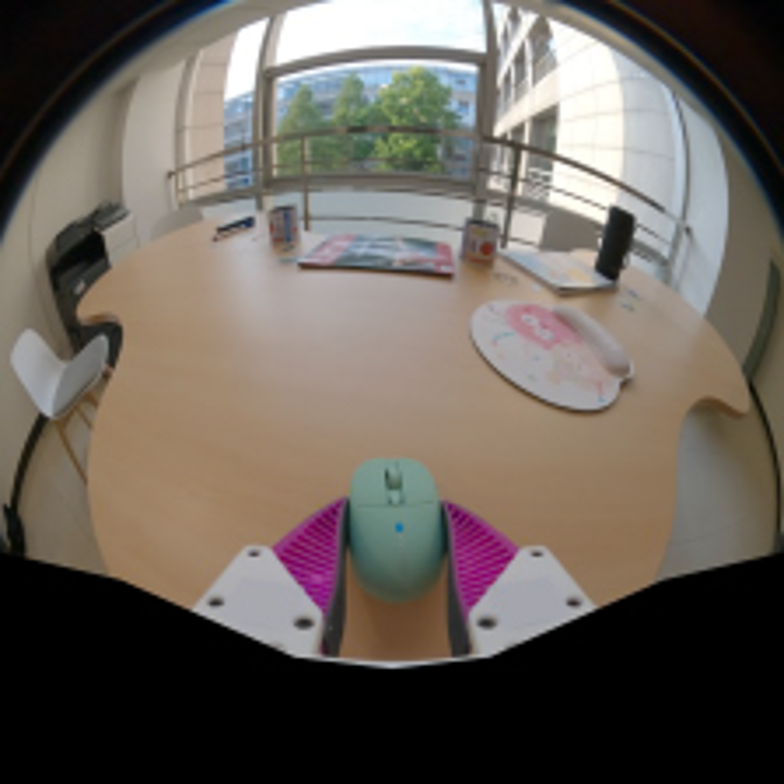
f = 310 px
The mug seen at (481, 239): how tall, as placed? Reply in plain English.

In this pose, the height of the mug seen at (481, 239) is 83 mm.

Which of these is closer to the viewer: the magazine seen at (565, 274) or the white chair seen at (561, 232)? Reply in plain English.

The magazine seen at (565, 274) and the white chair seen at (561, 232) differ in depth, and the closer of them is the magazine.

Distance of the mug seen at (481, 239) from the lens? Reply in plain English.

The mug seen at (481, 239) lies at roughly 502 mm from the camera.

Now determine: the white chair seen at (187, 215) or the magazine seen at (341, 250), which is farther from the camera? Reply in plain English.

Depth comparison of the white chair seen at (187, 215) and the magazine seen at (341, 250): the farther is the white chair.

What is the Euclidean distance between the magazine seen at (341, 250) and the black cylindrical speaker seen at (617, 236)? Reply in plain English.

The distance separating the magazine seen at (341, 250) and the black cylindrical speaker seen at (617, 236) is roughly 690 mm.

